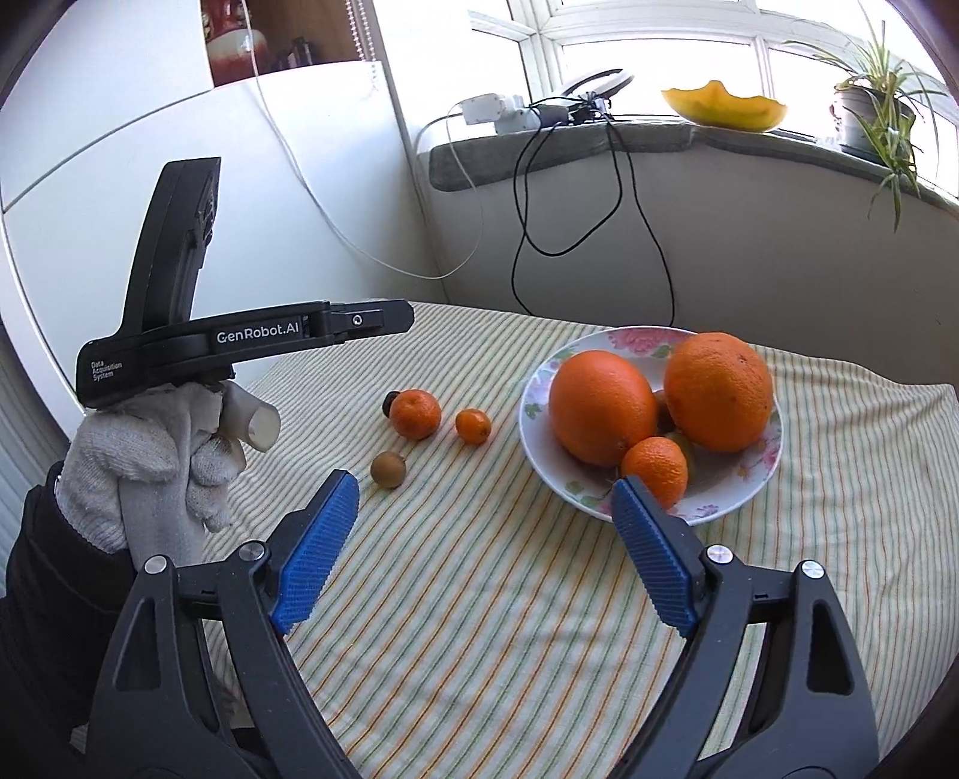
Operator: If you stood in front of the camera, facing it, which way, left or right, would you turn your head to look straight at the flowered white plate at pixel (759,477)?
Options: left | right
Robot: left
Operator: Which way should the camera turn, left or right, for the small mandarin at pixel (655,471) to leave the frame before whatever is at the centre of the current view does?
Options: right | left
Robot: left
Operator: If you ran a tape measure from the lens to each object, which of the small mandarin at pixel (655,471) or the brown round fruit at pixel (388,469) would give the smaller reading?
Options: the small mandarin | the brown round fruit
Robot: the small mandarin
